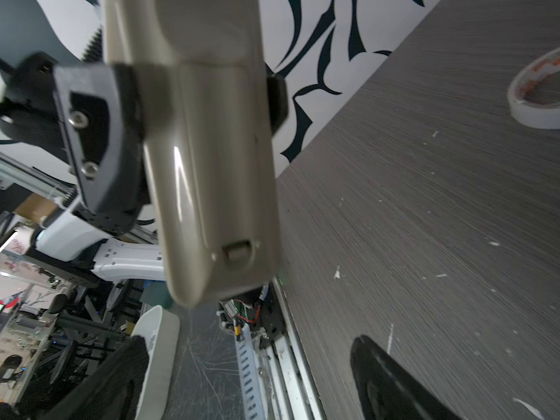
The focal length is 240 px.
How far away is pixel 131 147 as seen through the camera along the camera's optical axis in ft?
0.24

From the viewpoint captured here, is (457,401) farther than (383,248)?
No

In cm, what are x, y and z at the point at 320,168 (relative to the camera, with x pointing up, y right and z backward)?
(8.4, 8.3, -52.9)

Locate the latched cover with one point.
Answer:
(238,251)

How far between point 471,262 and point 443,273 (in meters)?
0.03

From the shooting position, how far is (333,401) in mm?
298

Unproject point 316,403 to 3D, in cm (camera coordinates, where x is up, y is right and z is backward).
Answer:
(-23.2, 4.5, -30.7)

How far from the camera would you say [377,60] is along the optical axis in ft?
2.05

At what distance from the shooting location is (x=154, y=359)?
3.10 inches

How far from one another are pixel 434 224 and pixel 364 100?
321 millimetres

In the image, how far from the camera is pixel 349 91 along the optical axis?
64.3 cm

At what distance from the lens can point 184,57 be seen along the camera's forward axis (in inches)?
2.77

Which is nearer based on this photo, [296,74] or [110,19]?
[110,19]

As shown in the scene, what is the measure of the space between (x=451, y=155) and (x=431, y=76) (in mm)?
174

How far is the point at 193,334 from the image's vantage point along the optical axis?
538 mm

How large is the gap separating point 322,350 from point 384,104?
1.420ft

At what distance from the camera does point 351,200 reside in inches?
17.01

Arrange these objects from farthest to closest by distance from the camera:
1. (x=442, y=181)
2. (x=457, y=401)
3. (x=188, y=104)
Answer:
(x=442, y=181) > (x=457, y=401) > (x=188, y=104)
